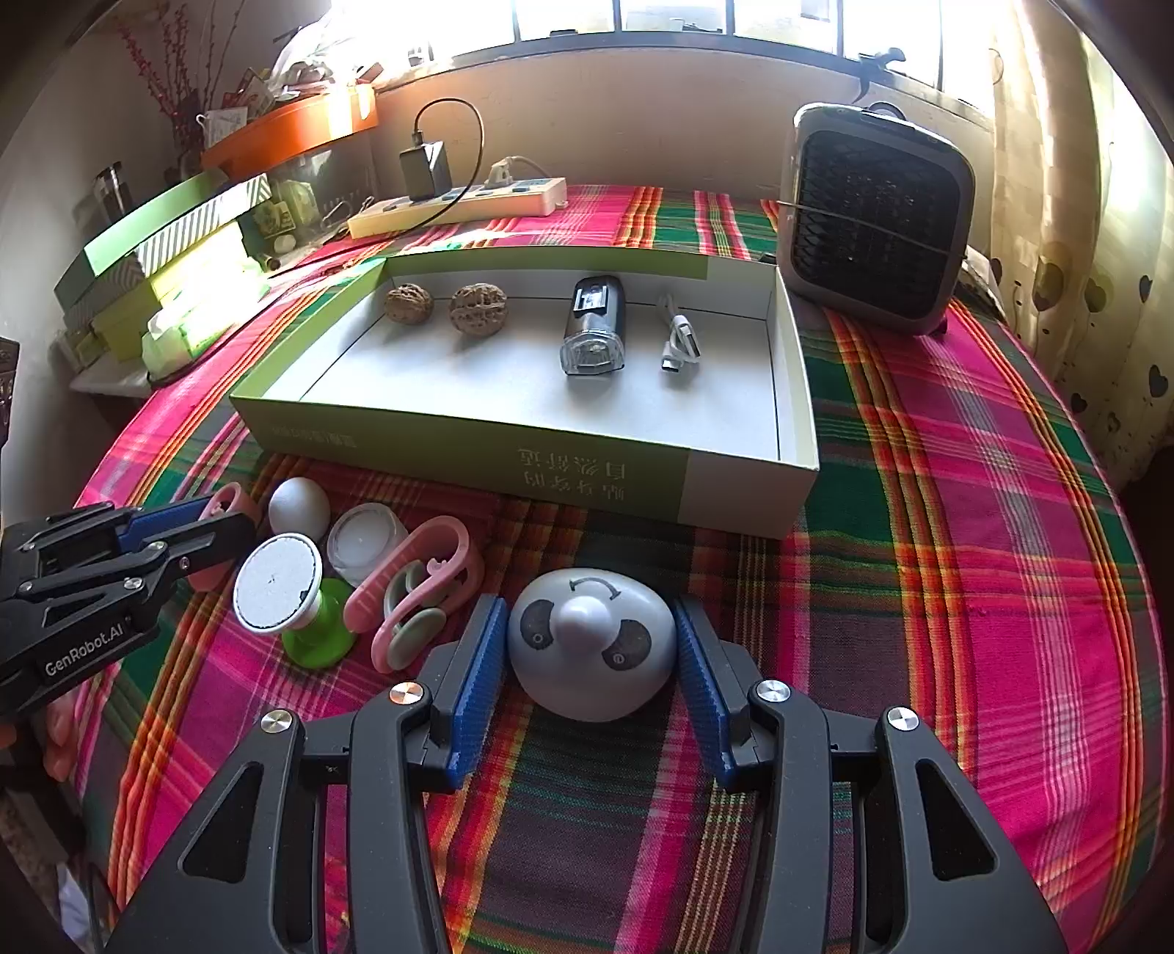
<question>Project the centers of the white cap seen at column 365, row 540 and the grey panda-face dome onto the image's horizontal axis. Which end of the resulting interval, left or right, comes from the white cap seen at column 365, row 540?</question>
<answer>Left.</answer>
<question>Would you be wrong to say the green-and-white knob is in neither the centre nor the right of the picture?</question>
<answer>No.</answer>
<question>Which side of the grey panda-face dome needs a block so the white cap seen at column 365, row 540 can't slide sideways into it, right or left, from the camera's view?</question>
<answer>Left.</answer>
